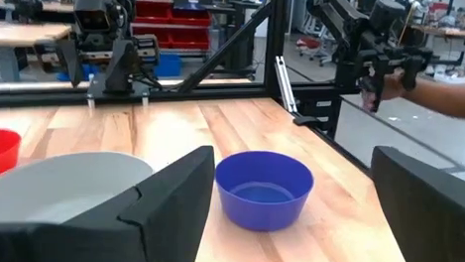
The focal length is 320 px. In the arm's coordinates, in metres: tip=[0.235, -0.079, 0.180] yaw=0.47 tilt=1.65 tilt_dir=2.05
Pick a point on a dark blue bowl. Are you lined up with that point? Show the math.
Dark blue bowl: at (265, 180)
Going straight down, the gripper lands: below the picture
Gap right in the picture ≈ 0.001 m
Gap up in the picture ≈ 0.292 m
Picture right, in the arm's axes = (cos(yaw), sin(yaw)) = (cos(0.47), sin(0.47)) = (0.892, 0.453)
Picture up, in the arm's axes = (-sin(yaw), cos(yaw)) = (-0.453, 0.892)
Move = gap right × picture right + gap up × picture up = 0.001 × (0.892, 0.453) + 0.292 × (-0.453, 0.892) = (-0.131, 0.261) m
New position = tip + move = (0.235, -0.079) + (-0.131, 0.261) = (0.104, 0.182) m
Length of the move = √((-0.131)² + 0.261²) = 0.292 m
Lined up (within 0.02 m)? 0.292 ≥ 0.02, so no
